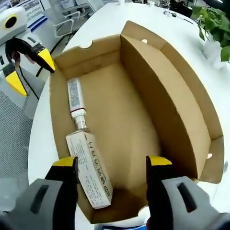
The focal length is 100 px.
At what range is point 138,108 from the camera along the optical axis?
0.660 feet

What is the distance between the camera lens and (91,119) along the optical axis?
19.9 centimetres

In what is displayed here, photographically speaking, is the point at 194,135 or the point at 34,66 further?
the point at 34,66

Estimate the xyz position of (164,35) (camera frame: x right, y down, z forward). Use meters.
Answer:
(0.220, -0.345, 0.301)

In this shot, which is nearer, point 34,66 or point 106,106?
point 106,106

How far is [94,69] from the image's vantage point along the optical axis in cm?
23.4

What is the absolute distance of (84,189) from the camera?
4.15 inches

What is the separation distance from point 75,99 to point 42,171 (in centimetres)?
19.5

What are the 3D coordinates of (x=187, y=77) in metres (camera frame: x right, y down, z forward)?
(0.187, -0.094, 0.199)

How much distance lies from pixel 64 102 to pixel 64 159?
11.1cm

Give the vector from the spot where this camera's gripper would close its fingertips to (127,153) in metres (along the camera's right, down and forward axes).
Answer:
(0.017, 0.018, 0.047)

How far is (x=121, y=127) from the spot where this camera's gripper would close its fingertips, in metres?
0.07

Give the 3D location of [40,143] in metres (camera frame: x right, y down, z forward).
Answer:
(-0.178, 0.070, 0.189)

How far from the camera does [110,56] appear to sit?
209 millimetres

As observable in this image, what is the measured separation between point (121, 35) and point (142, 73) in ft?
0.32

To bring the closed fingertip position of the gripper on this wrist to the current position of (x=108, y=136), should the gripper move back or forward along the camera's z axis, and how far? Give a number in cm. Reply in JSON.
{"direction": "forward", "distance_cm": 5.8}

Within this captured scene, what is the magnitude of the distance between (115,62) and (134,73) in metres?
0.07

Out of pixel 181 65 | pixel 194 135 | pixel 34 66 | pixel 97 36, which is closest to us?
pixel 194 135

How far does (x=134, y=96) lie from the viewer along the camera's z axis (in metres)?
0.21

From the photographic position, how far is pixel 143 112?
7.79 inches

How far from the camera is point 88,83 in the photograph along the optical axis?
226mm

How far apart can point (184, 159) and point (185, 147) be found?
0.02m

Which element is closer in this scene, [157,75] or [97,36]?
[157,75]

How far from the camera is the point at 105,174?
0.15 metres

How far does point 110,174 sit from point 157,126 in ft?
0.41

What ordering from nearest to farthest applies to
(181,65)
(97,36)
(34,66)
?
(181,65) < (97,36) < (34,66)

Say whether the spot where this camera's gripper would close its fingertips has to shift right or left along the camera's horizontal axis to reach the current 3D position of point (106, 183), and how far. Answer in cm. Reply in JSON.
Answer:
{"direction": "left", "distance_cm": 2.0}
